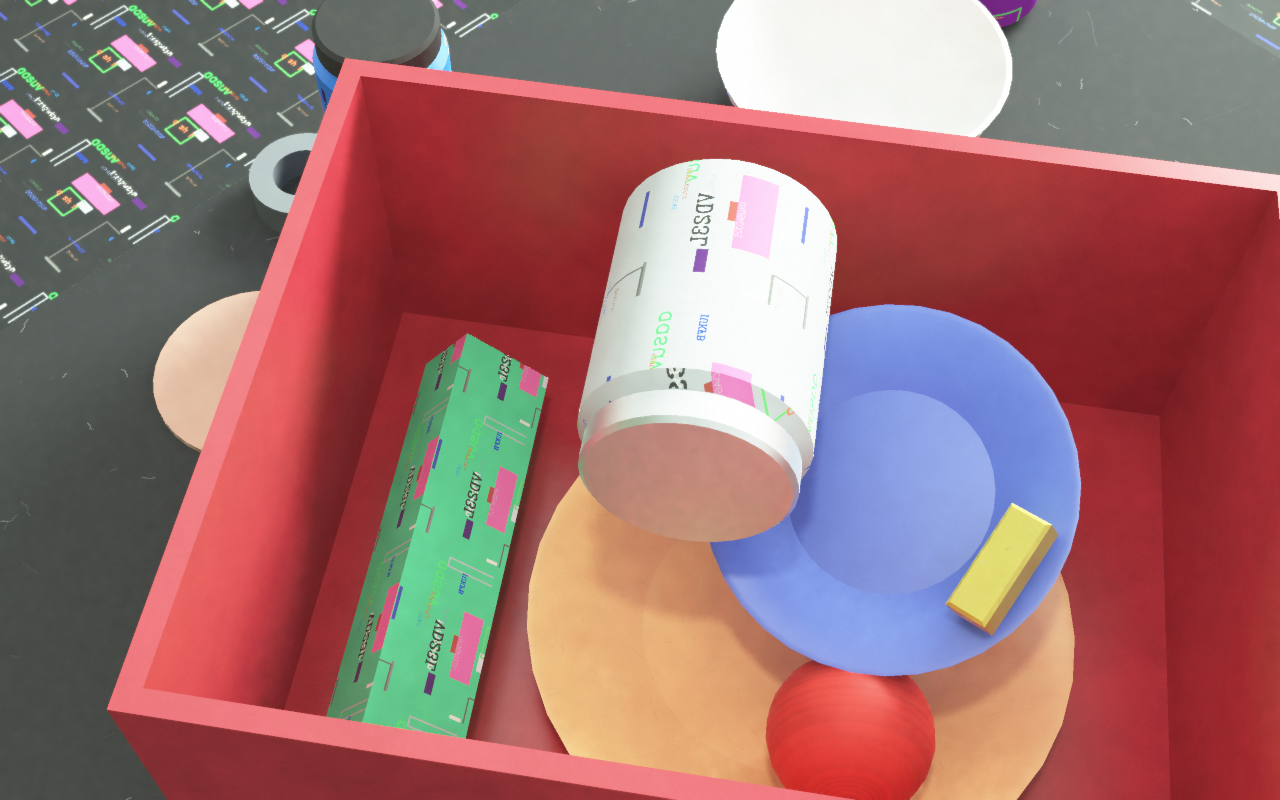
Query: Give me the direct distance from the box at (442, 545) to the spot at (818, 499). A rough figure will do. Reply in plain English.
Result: Best guess: 16 centimeters.
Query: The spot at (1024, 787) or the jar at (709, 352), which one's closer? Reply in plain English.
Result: The jar at (709, 352), by the look of it.
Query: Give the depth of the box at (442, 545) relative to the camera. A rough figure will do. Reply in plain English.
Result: Estimated at 68 centimeters.
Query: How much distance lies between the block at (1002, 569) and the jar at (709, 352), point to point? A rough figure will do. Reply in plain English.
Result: Best guess: 15 centimeters.
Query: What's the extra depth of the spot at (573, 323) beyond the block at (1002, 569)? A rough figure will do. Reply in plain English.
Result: My estimate is 19 centimeters.
